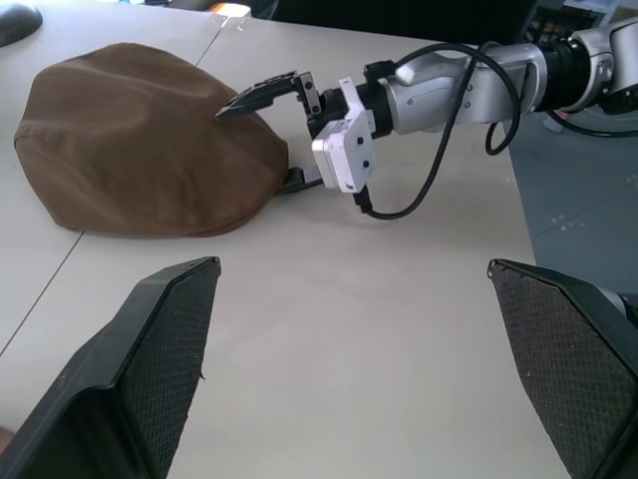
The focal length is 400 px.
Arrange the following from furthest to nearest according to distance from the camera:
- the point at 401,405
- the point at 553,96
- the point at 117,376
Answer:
1. the point at 553,96
2. the point at 401,405
3. the point at 117,376

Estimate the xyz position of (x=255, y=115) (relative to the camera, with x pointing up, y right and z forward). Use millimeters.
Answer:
(122, -61, 378)

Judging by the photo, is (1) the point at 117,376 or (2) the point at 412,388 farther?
(2) the point at 412,388

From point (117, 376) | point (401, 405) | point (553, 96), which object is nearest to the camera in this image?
point (117, 376)

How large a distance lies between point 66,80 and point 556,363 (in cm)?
36.7

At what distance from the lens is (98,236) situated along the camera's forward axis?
0.341 meters

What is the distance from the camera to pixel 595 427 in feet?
0.212

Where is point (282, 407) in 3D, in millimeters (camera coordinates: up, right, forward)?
(-108, -24, 254)

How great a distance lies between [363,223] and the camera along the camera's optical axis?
362 millimetres

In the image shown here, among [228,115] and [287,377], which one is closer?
[287,377]

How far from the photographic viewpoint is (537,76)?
0.298m

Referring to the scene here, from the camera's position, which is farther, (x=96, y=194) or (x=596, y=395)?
(x=96, y=194)

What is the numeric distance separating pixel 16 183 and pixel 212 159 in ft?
0.681

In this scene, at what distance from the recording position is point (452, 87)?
11.86 inches

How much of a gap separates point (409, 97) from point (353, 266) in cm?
14.2

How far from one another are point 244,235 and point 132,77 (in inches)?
6.42

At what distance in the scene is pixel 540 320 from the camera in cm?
8.1

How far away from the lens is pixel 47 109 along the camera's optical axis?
300mm

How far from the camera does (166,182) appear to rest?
0.316 metres

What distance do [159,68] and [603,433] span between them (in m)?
0.392

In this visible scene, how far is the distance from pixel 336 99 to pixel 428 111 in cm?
7.3

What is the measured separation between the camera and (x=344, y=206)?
0.374 m

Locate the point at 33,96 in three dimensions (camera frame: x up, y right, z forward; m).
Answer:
(0.114, -0.224, 0.304)
